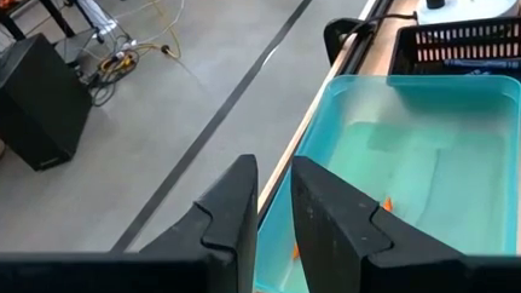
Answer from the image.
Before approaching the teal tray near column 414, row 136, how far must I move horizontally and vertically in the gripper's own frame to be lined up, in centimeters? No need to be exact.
Right 18 cm / down 13 cm.

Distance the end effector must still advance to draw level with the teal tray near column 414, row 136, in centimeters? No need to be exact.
30 cm.

